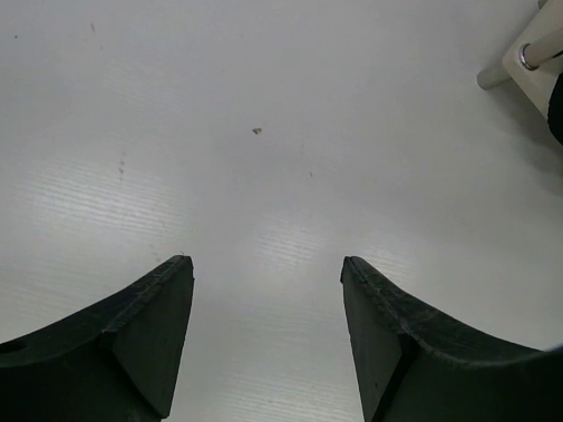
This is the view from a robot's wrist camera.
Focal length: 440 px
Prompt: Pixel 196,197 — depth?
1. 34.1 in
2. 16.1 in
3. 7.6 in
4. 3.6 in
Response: 2

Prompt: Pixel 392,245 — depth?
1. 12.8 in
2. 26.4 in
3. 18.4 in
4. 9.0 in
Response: 3

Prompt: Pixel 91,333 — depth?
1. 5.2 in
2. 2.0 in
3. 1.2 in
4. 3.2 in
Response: 4

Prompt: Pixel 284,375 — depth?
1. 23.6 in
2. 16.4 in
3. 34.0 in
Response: 2

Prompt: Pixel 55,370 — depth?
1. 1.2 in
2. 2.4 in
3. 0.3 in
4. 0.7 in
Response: 2

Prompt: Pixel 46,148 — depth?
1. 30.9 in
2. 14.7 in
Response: 2

